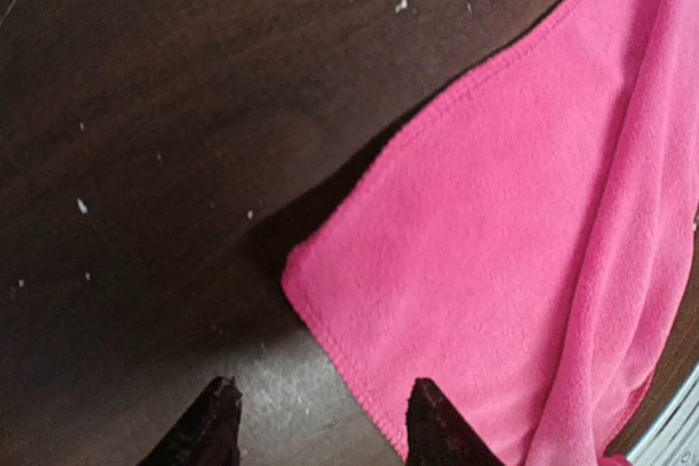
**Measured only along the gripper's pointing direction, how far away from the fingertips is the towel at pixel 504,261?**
About 5.7 centimetres.

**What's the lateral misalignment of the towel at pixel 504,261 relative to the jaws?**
Right: 6.7 centimetres.

